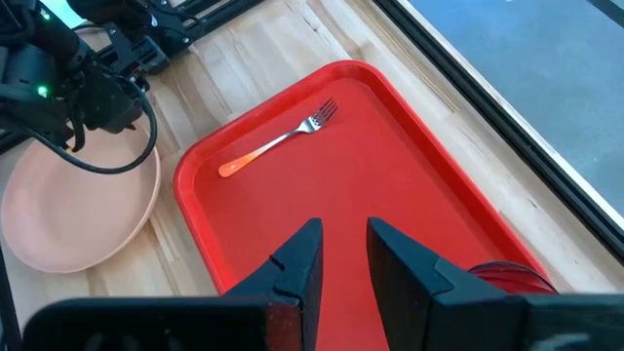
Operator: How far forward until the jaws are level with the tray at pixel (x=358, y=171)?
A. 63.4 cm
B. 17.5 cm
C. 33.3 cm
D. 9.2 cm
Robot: C.
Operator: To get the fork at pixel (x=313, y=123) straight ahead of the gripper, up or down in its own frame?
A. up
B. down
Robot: B.
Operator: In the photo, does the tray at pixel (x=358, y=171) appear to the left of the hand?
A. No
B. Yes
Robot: A.
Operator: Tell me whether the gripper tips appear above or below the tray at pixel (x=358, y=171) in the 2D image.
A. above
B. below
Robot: B.
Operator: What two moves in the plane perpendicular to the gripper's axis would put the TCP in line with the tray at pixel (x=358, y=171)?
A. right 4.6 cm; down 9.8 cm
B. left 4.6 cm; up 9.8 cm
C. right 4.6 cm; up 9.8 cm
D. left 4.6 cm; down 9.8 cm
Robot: A.
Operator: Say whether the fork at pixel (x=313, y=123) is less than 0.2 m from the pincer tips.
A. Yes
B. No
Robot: B.
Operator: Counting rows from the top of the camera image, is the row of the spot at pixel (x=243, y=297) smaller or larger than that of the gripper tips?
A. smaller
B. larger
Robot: B.
